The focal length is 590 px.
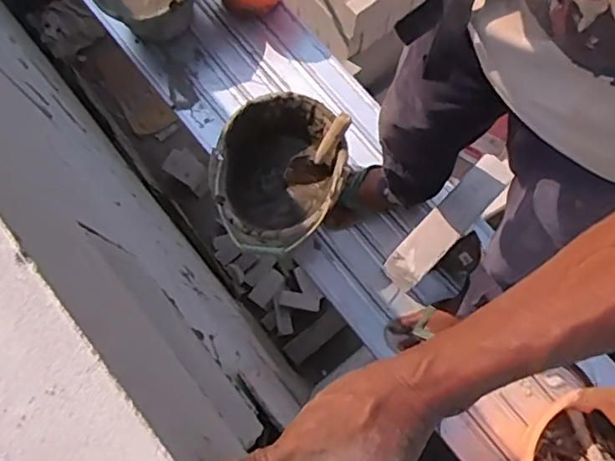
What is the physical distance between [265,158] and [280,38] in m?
0.332

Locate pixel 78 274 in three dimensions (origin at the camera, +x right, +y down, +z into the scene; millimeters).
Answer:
(-259, 50, 663)

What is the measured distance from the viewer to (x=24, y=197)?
1.349 m

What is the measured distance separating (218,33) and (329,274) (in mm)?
622

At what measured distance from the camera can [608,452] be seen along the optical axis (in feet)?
3.664

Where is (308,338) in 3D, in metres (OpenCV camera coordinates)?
(0.006, 0.525, 2.840)

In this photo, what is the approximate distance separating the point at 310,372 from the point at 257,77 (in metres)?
1.724

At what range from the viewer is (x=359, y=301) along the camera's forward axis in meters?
1.250

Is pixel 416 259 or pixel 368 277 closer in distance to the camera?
pixel 416 259

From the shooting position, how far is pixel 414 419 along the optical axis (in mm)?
329

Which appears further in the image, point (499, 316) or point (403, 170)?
point (403, 170)

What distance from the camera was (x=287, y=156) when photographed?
1.263 meters

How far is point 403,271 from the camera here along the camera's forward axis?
1105mm

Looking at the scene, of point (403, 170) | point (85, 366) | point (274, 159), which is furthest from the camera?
point (274, 159)

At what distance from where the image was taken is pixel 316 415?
334mm

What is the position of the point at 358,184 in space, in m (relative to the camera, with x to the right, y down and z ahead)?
(0.111, -0.100, 1.280)

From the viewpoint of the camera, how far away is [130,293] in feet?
2.261

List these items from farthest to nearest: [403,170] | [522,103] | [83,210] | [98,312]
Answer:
1. [83,210]
2. [403,170]
3. [98,312]
4. [522,103]

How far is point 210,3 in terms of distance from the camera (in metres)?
1.373

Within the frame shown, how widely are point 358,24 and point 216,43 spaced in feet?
3.889

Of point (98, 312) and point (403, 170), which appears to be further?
point (403, 170)

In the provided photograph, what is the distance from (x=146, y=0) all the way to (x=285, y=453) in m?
1.142

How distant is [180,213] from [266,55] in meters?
1.533
